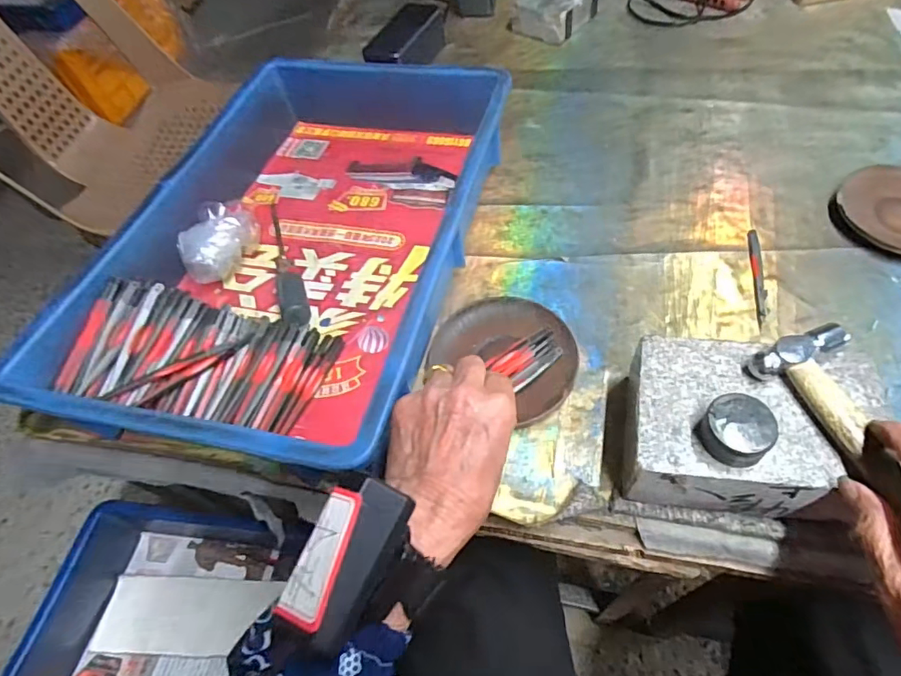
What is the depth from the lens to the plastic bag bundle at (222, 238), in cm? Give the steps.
Edges: (250, 211), (187, 276)
Physical span across the view: about 8.3 cm
Apparent span = sqrt((250 - 187)^2 + (276 - 211)^2) = 91 px
Focal length: about 520 px
Depth = focal length * physical span / apparent span = 520 * 8.3 / 91 = 47.4 cm
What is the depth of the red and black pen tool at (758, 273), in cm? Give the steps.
Edges: (752, 229), (764, 324)
Physical span across the view: about 8.2 cm
Apparent span = sqrt((764 - 752)^2 + (324 - 229)^2) = 96 px
Depth = focal length * physical span / apparent span = 520 * 8.2 / 96 = 44.4 cm
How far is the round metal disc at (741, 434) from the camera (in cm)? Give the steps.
Edges: (694, 431), (779, 431)
Physical span across the view: about 4.9 cm
Apparent span = 779 - 694 = 85 px
Depth = focal length * physical span / apparent span = 520 * 4.9 / 85 = 30.0 cm
